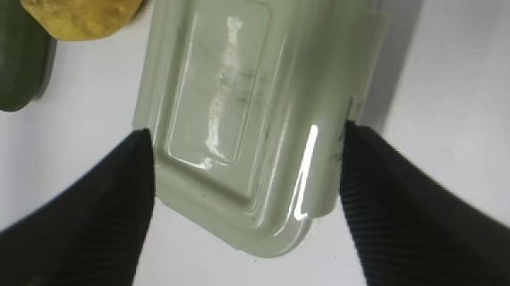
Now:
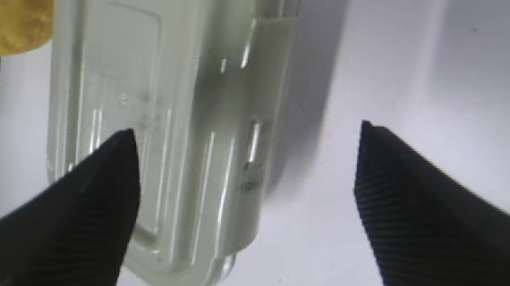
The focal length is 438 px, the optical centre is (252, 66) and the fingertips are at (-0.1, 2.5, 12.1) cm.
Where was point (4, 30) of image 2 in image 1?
[86, 17]
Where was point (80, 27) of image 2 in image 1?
[187, 12]
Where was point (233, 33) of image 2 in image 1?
[343, 21]
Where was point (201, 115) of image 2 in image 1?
[306, 91]
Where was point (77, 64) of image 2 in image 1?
[180, 45]
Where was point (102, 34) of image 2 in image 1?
[210, 19]
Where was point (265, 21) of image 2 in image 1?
[371, 13]
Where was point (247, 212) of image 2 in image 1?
[336, 180]
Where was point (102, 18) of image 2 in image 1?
[211, 5]
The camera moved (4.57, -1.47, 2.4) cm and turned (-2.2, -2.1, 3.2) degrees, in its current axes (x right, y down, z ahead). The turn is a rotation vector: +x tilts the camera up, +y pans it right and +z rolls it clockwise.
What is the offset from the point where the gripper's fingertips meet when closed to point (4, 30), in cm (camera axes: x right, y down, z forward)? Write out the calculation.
In image 1: (86, 17)
Lens distortion: small
Corrected for the turn = (86, 17) rotated by (2.2, 2.1, -3.2) degrees = (100, 9)
Disparity in x = 100 - 4 = 96 px
Pixels from centre = 100 - 252 = -152 px
Depth = (focal length × move right - pixels from centre × move ahead) / disparity = (438 × 4.57 - (-152) × 2.4) / 96 = (2001.66 - (-364.8)) / 96 = 2366.46 / 96 = 24.7 cm
Right of the camera = (x - centre x) × depth / focal length = (4 - 252) × 24.7 / 438 = -14.0 cm
Down from the camera = (y - centre y) × depth / focal length = (30 - 66) × 24.7 / 438 = -2.0 cm
Offset = (right, down, depth) - fingertips = (-14.0, -2.0, 24.7) - (-0.1, 2.5, 12.1) = (-13.9, -4.5, 12.6) cm
Would the fingertips close on that exact spot? no
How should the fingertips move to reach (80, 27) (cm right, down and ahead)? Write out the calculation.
In image 1: (187, 12)
Lens distortion: small
Corrected for the turn = (187, 12) rotated by (2.2, 2.1, -3.2) degrees = (200, -2)
Disparity in x = 200 - 80 = 120 px
Pixels from centre = 200 - 252 = -52 px
Depth = (focal length × move right - pixels from centre × move ahead) / disparity = (438 × 4.57 - (-52) × 2.4) / 120 = (2001.66 - (-124.8)) / 120 = 2126.46 / 120 = 17.7 cm
Right of the camera = (x - centre x) × depth / focal length = (80 - 252) × 17.7 / 438 = -7.0 cm
Down from the camera = (y - centre y) × depth / focal length = (27 - 66) × 17.7 / 438 = -1.6 cm
Offset = (right, down, depth) - fingertips = (-7.0, -1.6, 17.7) - (-0.1, 2.5, 12.1) = (-6.9, -4.1, 5.6) cm
Would the fingertips close on that exact spot? no
